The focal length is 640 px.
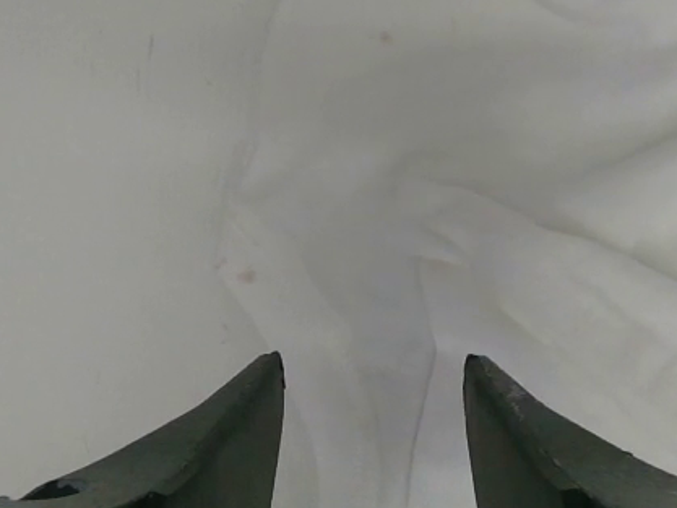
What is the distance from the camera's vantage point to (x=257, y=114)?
24.0 cm

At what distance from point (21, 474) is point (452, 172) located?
244mm

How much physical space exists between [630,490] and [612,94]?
152 millimetres

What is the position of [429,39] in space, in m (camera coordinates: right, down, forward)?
(0.030, -0.070, 0.212)

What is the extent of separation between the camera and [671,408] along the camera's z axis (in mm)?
189

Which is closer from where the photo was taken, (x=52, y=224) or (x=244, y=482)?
(x=244, y=482)

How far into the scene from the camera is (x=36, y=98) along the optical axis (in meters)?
0.280

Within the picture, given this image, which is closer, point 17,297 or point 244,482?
point 244,482

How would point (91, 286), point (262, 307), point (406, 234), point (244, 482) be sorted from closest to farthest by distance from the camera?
point (244, 482)
point (406, 234)
point (262, 307)
point (91, 286)

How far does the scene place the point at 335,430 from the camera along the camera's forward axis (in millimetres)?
234

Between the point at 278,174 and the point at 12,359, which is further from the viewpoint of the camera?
the point at 12,359

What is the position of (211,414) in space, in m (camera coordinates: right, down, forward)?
(-0.021, 0.027, 0.105)

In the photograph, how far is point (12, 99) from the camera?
0.286m

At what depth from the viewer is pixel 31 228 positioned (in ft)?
0.940

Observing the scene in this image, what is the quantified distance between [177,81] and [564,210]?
153 millimetres

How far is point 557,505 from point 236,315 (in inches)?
7.61

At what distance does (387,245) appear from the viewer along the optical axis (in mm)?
221

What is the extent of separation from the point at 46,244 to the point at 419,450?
0.183 metres

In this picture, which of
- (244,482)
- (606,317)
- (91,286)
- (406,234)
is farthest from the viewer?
(91,286)

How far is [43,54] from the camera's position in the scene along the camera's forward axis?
0.277 m

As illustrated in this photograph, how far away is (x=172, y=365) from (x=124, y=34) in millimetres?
133

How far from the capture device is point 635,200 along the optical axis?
0.190 m

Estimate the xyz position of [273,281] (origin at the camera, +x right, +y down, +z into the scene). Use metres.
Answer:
(-0.024, 0.011, 0.241)
